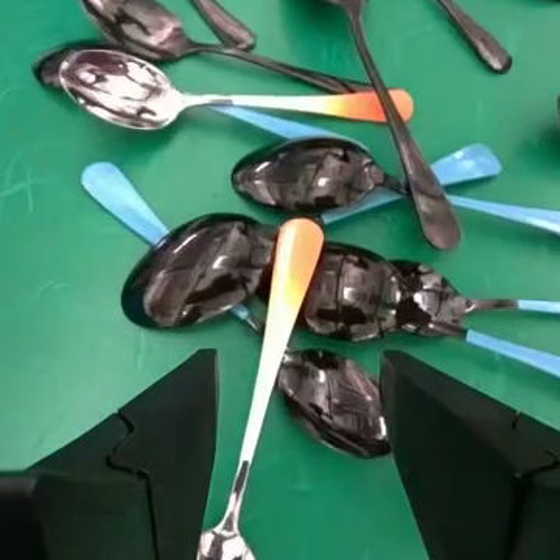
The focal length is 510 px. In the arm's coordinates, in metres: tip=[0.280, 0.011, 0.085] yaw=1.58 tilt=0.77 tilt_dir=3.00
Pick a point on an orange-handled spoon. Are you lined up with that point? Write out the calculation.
Orange-handled spoon: pixel (273, 336)
Where the gripper would land if lowered straight down: (249, 427)
Gap right in the image ≈ 0.008 m
Gap up in the image ≈ 0.033 m
Image right, in the arm's axes = (cos(yaw), sin(yaw)) = (cos(1.58), sin(1.58)) = (-0.009, 1.000)
Image up, in the arm's axes = (-sin(yaw), cos(yaw)) = (-1.000, -0.009)
Move = gap right × image right + gap up × image up = 0.008 × (-0.009, 1.000) + 0.033 × (-1.000, -0.009) = (-0.033, 0.008) m
Target = tip + move = (0.280, 0.011) + (-0.033, 0.008) = (0.247, 0.019) m
Length of the move = √((-0.033)² + 0.008²) = 0.034 m
Lined up (within 0.02 m)? 0.034 ≥ 0.02, so no
